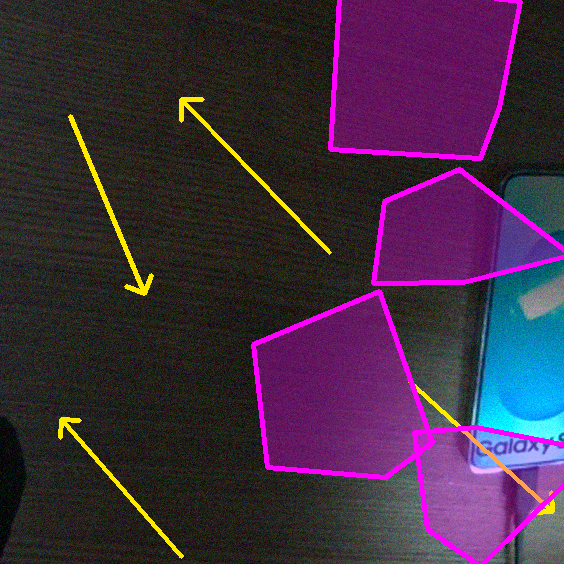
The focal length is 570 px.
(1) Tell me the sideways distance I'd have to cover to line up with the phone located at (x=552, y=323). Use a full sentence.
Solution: The left/right displacement of the phone located at (x=552, y=323) relative to the tool tip is 0.116 m right.
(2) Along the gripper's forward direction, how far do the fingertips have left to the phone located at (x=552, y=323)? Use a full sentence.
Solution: The fingertips would draw even with the phone located at (x=552, y=323) after a forward move of 0.152 m.
